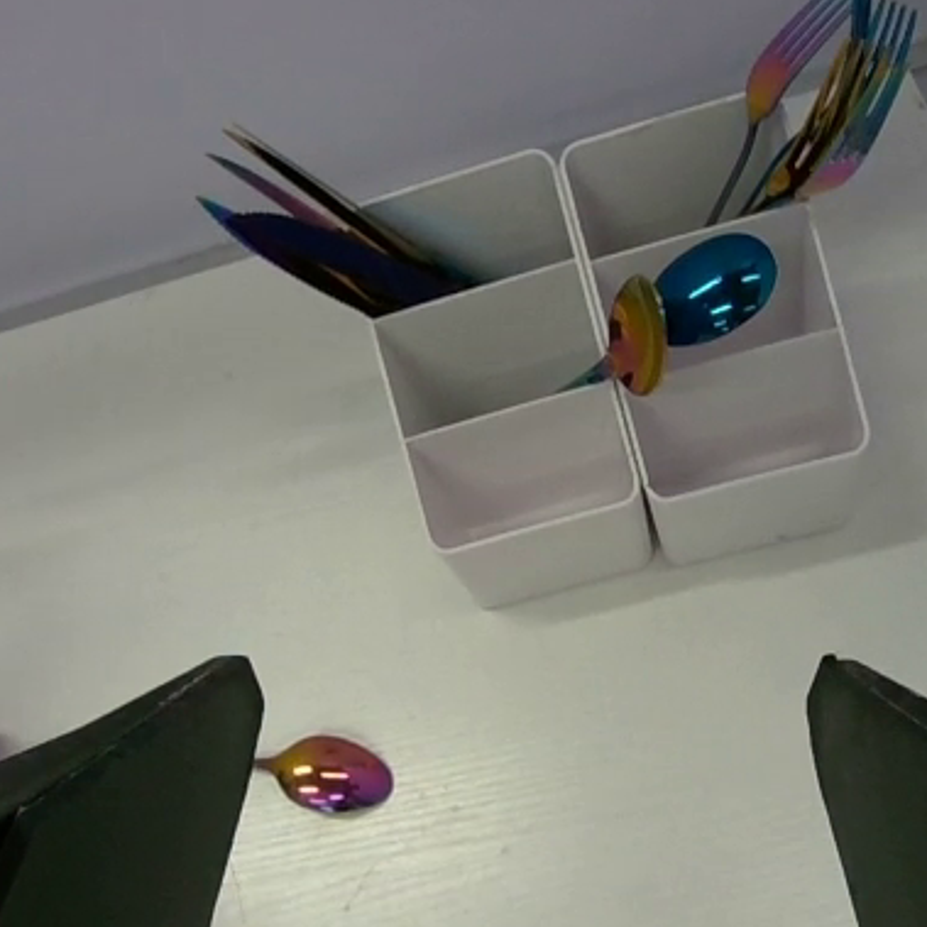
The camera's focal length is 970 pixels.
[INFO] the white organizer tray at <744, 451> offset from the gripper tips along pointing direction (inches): 10.1
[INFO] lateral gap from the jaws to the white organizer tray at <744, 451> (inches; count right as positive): 4.0
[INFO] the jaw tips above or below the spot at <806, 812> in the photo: above
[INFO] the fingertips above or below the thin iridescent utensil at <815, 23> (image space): below
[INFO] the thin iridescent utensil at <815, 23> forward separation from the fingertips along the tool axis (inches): 12.4
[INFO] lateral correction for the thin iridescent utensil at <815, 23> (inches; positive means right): 4.3
